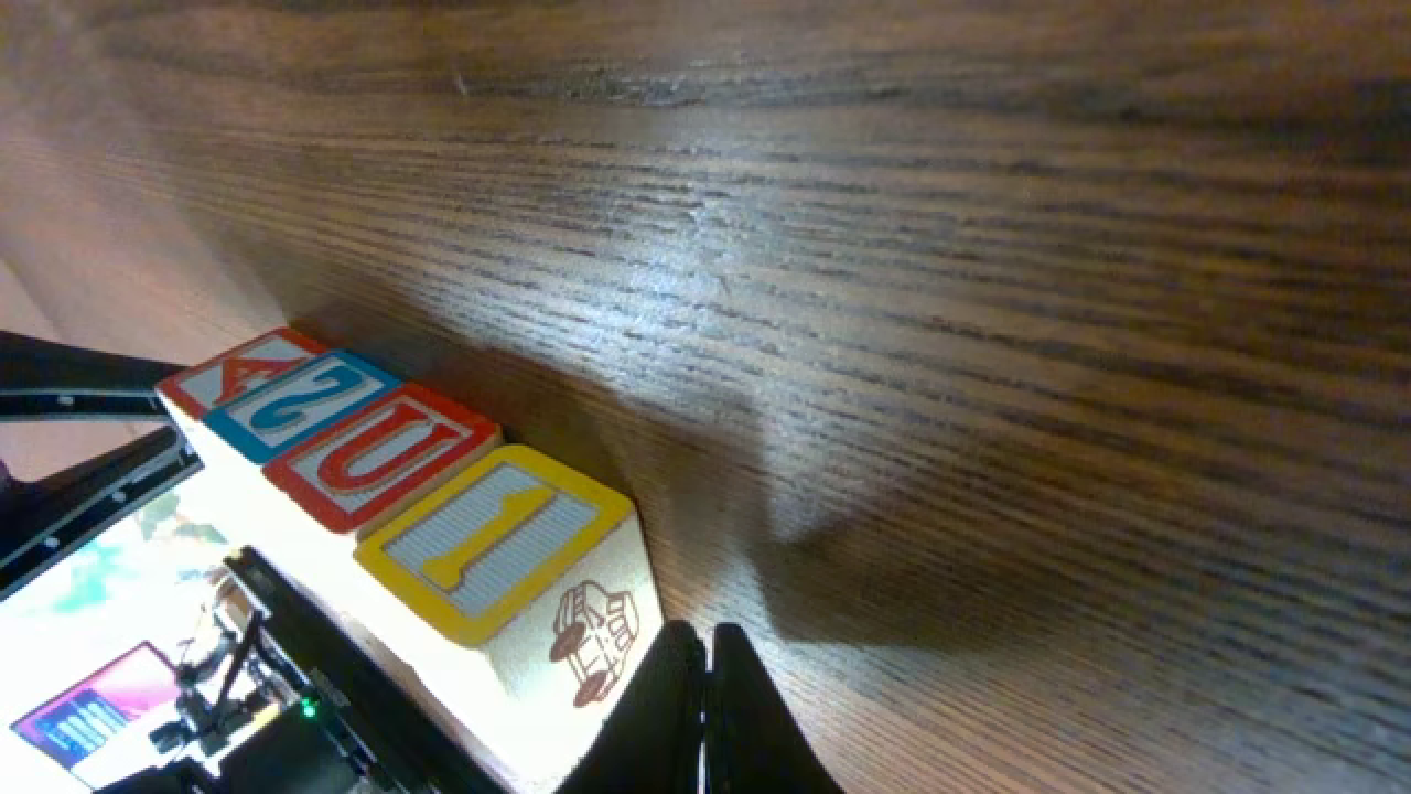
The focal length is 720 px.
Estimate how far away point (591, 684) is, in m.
0.103
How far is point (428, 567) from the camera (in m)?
0.094
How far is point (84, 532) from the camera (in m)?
0.162
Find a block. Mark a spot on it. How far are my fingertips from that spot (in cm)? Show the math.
Where the fingertips would meet: at (697, 657), depth ≈ 9.5 cm
Block: at (400, 444), depth ≈ 11.7 cm
Forward = object depth - fingertip depth = 11.7 - 9.5 = 2.2 cm
Right of the fingertips ≈ -4.9 cm
Down from the fingertips ≈ -2.7 cm
Distance = √(forward² + right² + down²) = √(2.2² + (-4.9)² + (-2.7)²) = 6.0 cm
